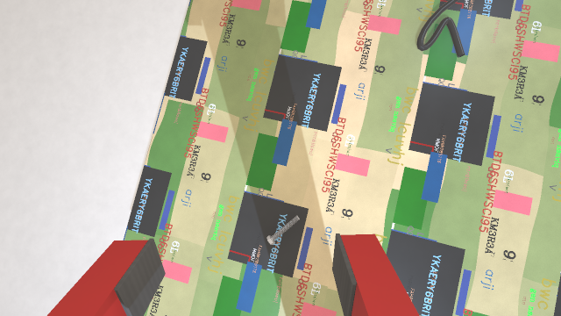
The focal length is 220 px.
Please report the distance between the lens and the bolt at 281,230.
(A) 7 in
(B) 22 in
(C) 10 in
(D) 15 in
(C) 10 in

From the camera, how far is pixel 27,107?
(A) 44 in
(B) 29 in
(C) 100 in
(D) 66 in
(A) 44 in

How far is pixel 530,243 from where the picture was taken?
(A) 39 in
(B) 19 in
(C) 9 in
(C) 9 in

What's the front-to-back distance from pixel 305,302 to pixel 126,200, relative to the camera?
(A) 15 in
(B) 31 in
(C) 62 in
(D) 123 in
(B) 31 in

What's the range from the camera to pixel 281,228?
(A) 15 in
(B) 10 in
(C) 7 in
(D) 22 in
(B) 10 in

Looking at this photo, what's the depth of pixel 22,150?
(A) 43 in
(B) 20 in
(A) 43 in

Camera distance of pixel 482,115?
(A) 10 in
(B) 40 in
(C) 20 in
(A) 10 in

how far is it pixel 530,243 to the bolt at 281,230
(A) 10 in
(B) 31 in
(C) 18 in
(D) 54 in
(A) 10 in

